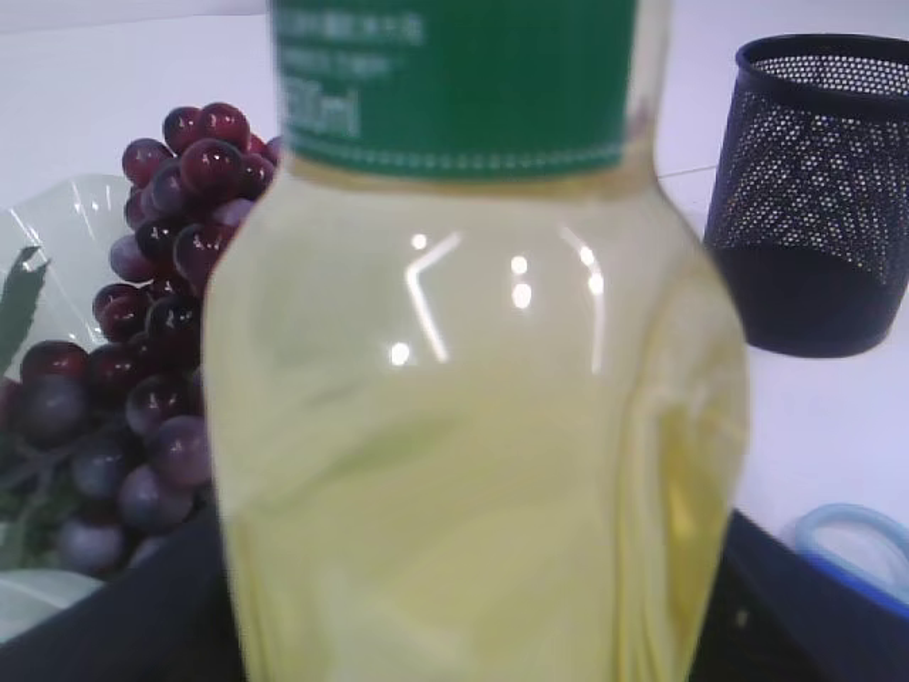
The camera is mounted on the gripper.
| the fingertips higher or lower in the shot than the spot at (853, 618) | higher |
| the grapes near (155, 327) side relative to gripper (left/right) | left |
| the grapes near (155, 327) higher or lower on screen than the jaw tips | higher |
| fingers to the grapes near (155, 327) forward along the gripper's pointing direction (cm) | 8.6 |
